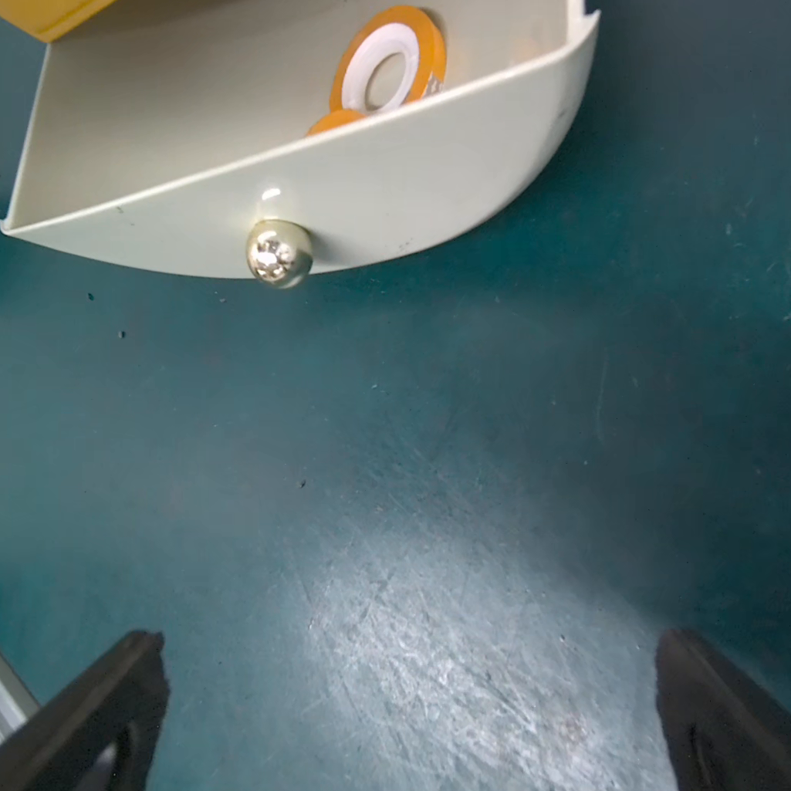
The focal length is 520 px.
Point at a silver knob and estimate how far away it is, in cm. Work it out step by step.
Position in the image: (282, 258)
Edge pixels: (246, 254), (311, 254)
Size in the image = 311 - 246 = 65 px
Physical size ≈ 2.2 cm
Depth = focal length × physical size / size in the image = 520 × 2.2 / 65 = 17.6 cm
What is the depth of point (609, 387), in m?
0.179
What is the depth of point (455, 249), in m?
0.218
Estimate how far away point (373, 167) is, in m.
0.145
